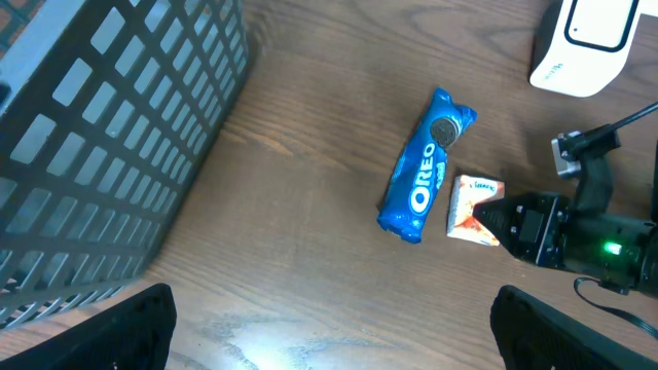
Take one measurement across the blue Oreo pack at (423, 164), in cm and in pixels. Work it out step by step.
Actual size ≈ 5.7 cm
Opposite edges: (401, 155), (444, 174)
Apparent size = sqrt((444 - 401)^2 + (174 - 155)^2) = 47 px
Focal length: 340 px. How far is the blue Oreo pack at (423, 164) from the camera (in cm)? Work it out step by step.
Distance = focal length * actual size / apparent size = 340 * 5.7 / 47 = 41.2 cm
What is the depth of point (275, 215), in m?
0.40
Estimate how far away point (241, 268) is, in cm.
38.7
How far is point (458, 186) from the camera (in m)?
0.39
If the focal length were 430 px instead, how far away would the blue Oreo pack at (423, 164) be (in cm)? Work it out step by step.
Distance = focal length * actual size / apparent size = 430 * 5.7 / 47 = 52.1 cm
